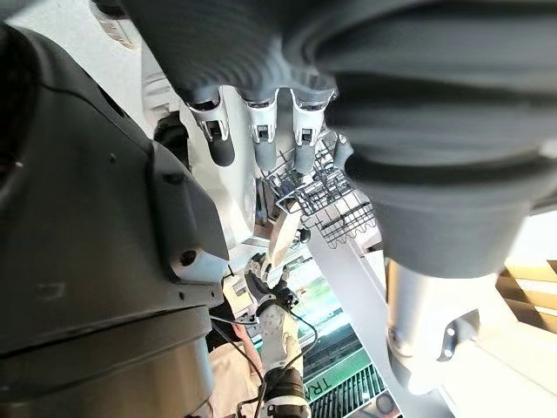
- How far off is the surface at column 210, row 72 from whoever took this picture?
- It's about 7.8 cm away.
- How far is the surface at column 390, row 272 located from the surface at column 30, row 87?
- Roughly 11.4 cm in a straight line.
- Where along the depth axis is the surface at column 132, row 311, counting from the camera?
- Depth: 8.1 cm.
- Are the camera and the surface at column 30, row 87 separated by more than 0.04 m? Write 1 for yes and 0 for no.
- 1
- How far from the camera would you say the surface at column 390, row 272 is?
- It's about 9.0 cm away.
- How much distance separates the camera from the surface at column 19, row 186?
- About 6.1 cm.
